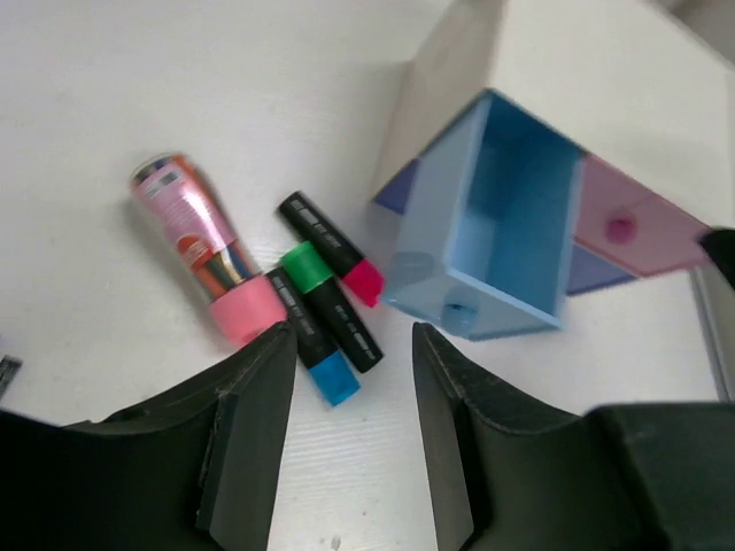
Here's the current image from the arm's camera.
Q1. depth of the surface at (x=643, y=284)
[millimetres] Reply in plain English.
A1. The surface at (x=643, y=284) sits 501 mm from the camera.

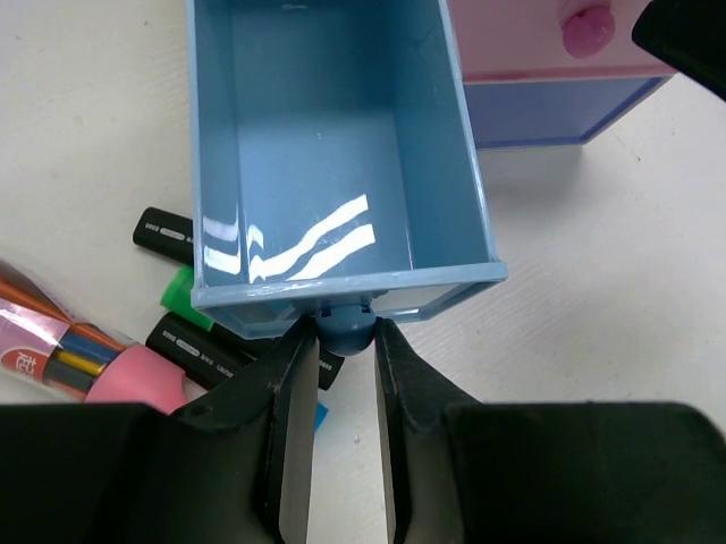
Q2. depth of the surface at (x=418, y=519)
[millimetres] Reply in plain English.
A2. The surface at (x=418, y=519) sits 66 mm from the camera.

